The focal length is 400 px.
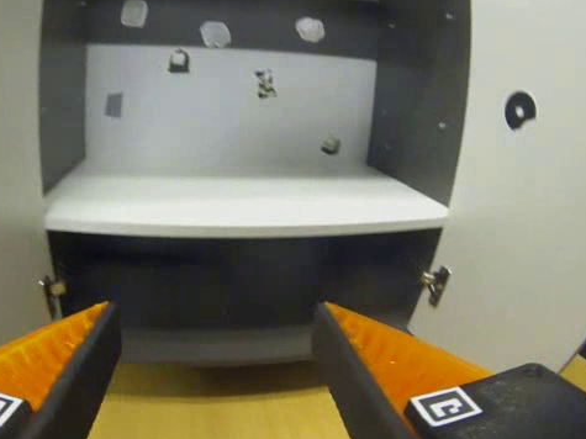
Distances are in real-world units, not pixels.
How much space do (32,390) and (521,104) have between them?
41.9cm

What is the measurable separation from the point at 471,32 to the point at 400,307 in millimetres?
406

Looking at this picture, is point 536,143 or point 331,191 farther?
point 331,191

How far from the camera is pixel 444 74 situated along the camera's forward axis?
451mm

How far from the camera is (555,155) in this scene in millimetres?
293

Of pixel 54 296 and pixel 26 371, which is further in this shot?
pixel 54 296

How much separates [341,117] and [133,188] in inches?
14.74

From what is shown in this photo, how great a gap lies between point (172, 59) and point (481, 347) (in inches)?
23.75

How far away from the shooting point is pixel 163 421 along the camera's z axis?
0.43m

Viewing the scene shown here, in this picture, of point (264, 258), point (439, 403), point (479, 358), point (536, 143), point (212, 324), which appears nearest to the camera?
point (439, 403)

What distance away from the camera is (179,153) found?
608mm

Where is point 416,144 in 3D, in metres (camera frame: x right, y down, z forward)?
(0.178, -0.112, 0.534)

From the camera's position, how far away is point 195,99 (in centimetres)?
57.4

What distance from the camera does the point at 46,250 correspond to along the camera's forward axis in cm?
33.1

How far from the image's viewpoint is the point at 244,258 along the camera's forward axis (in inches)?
25.22

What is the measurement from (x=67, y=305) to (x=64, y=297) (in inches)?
0.76

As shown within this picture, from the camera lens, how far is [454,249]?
41.5cm

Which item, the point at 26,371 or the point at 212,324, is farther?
the point at 212,324

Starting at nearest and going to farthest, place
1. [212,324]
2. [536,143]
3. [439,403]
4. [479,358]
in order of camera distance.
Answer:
[439,403] < [536,143] < [479,358] < [212,324]

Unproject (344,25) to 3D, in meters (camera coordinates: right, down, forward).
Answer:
(0.100, -0.359, 0.581)

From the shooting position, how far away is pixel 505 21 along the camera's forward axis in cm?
32.2

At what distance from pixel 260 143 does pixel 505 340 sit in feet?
1.61

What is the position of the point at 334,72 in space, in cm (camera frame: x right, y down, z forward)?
(7.7, -27.3, 61.3)
